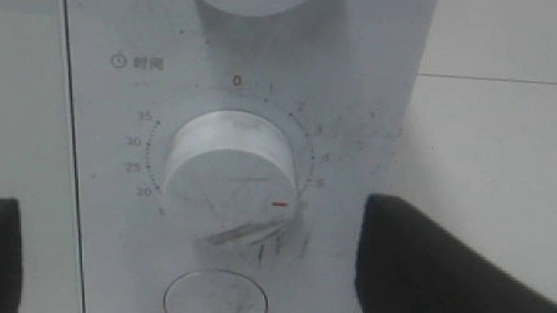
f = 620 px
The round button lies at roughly 0.218m from the camera.
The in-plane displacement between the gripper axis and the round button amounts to 0.010m right and 0.080m down.
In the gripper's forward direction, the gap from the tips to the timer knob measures 0.045m.
